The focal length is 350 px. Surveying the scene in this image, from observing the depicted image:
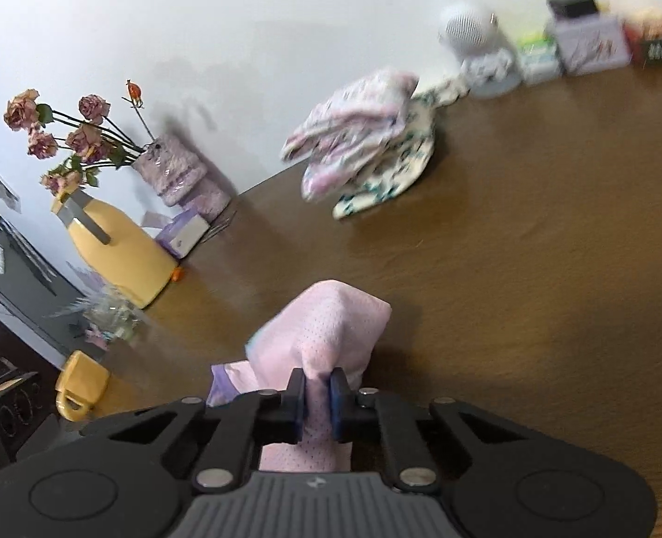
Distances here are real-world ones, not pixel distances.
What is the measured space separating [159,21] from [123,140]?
0.915ft

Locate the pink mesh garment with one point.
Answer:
(328, 331)

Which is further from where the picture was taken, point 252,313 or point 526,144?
point 252,313

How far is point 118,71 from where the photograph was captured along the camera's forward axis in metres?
0.63

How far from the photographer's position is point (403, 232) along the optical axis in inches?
11.74

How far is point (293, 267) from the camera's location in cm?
37.9

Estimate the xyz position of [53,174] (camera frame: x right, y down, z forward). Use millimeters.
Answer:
(-723, -265, 678)

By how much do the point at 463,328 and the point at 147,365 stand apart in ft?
1.51

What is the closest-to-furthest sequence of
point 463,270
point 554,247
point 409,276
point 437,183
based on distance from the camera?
point 554,247, point 463,270, point 409,276, point 437,183

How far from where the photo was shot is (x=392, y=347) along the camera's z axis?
21.9 cm

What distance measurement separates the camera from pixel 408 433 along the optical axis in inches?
2.79

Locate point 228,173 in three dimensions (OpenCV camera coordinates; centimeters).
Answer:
(-24.5, -23.3, 79.4)

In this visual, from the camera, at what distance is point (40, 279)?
7.139 feet

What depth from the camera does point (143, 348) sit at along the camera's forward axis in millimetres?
523

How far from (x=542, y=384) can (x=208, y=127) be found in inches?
30.31

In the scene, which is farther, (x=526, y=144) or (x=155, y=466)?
(x=526, y=144)

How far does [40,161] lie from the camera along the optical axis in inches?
44.39

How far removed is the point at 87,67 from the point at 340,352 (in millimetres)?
978
